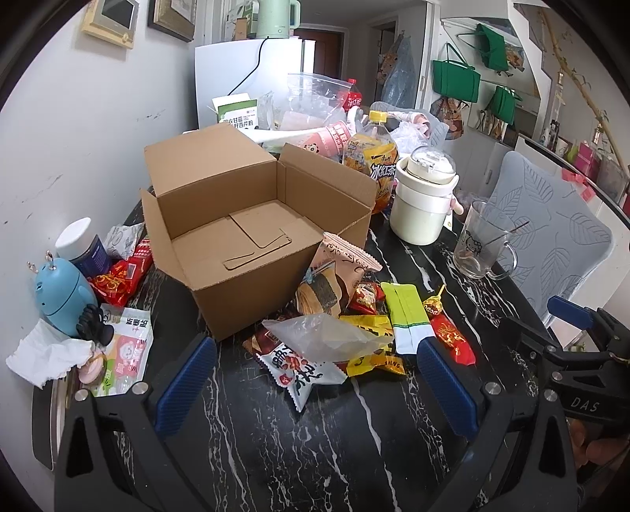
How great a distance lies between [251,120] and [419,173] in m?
0.563

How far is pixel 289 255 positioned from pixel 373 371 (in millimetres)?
149

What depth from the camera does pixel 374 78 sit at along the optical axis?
7.506 ft

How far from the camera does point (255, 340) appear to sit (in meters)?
0.247

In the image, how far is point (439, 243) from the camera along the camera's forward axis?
16.07 inches

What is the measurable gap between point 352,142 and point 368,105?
9.861ft

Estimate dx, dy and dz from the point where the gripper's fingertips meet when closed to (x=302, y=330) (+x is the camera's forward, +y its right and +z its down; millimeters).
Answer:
(44, -8, 12)

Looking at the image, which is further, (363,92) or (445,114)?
(363,92)

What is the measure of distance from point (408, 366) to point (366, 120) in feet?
2.425

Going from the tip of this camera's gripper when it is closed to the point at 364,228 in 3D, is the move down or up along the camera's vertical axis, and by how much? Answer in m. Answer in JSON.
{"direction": "up", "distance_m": 0.084}

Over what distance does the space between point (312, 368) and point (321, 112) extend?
0.657 metres

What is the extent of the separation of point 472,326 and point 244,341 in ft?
0.972

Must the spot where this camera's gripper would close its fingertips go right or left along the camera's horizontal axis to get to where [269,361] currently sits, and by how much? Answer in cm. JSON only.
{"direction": "left", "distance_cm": 4.1}

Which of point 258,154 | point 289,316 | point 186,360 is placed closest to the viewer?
point 186,360

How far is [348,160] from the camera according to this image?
0.394 meters

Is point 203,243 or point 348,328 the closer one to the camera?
point 348,328

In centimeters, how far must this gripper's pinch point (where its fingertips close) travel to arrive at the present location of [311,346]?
4.6

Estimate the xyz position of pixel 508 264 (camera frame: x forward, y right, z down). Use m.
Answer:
(0.529, 0.560, -0.007)

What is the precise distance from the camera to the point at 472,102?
1360mm

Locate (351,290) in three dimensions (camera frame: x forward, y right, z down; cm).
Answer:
(22.8, 3.6, 2.2)

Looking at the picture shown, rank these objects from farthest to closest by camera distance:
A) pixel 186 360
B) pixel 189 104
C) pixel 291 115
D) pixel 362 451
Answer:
pixel 189 104
pixel 291 115
pixel 362 451
pixel 186 360

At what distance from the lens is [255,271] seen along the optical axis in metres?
0.215

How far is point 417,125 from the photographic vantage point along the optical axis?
540 millimetres

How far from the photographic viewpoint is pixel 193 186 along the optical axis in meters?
0.347

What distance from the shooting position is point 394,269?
35.1 cm

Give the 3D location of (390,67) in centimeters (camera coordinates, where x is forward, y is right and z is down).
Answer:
(165.6, 74.2, -192.1)

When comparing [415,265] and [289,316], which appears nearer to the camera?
[289,316]
